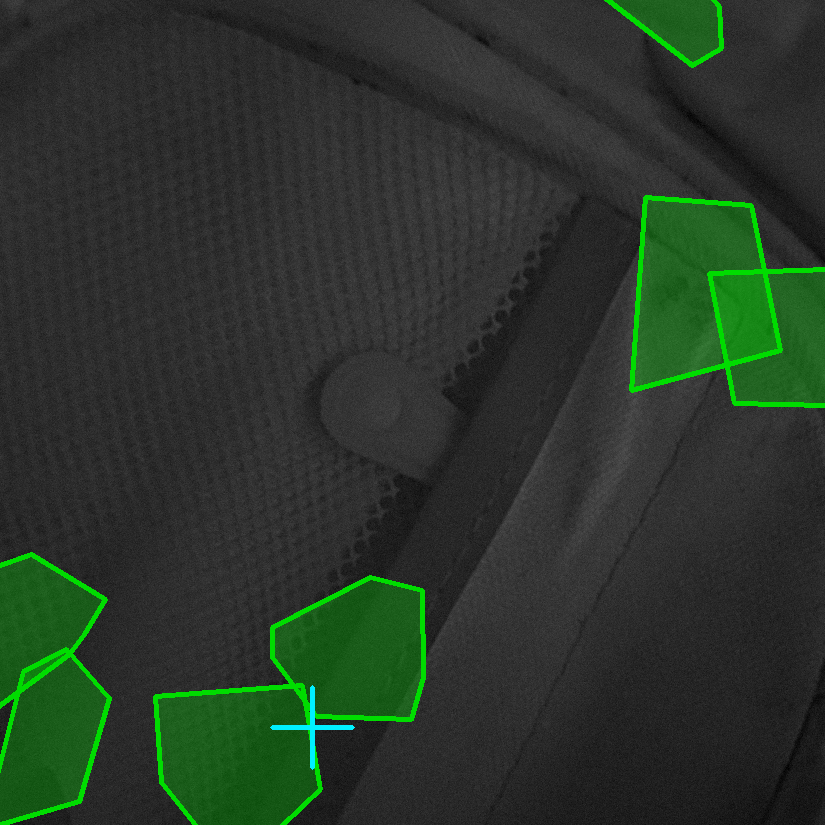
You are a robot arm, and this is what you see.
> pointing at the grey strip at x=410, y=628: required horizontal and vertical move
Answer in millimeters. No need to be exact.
7 millimeters left, 12 millimeters up
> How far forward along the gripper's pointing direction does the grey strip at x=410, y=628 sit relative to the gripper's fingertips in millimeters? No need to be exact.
around 19 millimeters
